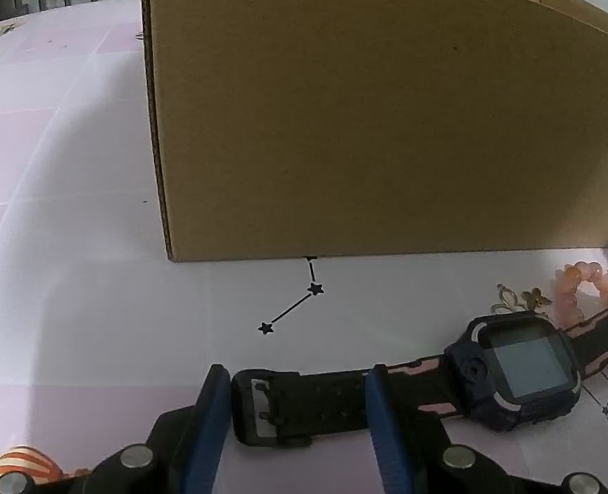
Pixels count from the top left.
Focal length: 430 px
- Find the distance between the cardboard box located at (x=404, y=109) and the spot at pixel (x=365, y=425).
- Around 9.5 centimeters.
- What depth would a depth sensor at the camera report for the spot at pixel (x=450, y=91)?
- Around 12.0 centimeters.
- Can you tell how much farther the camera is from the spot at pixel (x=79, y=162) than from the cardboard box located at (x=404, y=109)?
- Around 7.5 centimeters.
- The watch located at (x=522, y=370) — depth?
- Around 12.1 centimeters.
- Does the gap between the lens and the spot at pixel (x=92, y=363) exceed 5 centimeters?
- Yes.
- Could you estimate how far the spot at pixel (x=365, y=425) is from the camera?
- Around 11.7 centimeters.
